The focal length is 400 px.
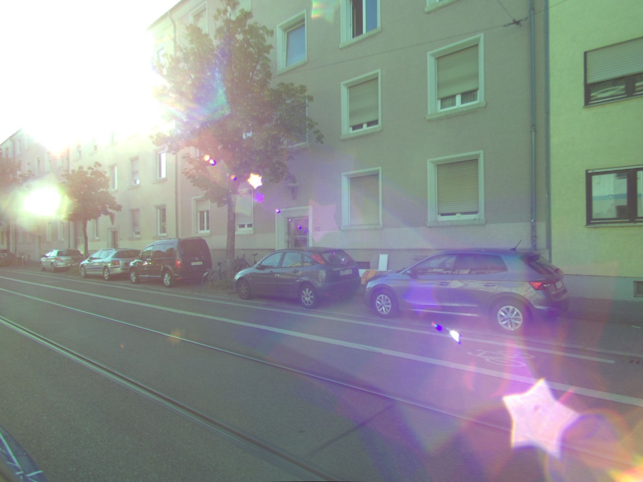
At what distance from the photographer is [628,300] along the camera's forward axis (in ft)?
29.1

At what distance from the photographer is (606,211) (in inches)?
368

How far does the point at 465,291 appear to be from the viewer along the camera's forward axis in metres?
7.43

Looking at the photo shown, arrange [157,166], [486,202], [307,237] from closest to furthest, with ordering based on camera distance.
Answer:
[486,202] < [307,237] < [157,166]

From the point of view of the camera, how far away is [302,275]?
10.1 metres

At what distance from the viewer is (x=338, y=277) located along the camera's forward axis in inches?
392

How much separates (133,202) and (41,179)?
20.3m

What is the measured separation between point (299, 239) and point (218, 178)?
3.81 m

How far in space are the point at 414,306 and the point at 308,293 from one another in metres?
2.87

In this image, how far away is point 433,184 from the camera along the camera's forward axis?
471 inches

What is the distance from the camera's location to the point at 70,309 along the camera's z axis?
10145 mm

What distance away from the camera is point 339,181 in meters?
14.2

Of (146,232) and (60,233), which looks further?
(60,233)

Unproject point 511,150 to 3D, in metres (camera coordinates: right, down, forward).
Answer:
(4.96, -2.31, 10.48)

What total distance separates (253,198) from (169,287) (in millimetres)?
5034

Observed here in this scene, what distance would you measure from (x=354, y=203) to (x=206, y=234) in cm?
928

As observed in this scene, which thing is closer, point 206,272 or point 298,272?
point 298,272

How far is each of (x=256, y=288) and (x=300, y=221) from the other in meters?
5.14

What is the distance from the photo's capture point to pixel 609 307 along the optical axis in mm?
8637

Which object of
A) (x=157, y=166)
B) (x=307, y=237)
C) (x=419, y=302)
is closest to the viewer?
(x=419, y=302)

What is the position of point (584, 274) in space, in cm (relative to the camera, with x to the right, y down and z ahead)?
(621, 77, 952)

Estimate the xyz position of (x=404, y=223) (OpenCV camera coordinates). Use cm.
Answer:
(258, -53, 1255)

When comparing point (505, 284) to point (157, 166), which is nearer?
point (505, 284)
